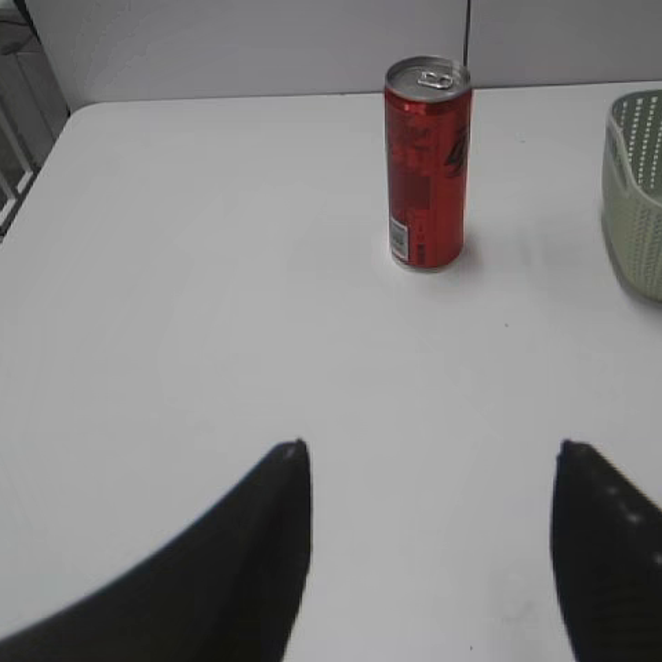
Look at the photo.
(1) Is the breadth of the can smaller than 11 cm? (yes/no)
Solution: yes
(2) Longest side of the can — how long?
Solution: Around 14.3 cm, longest side.
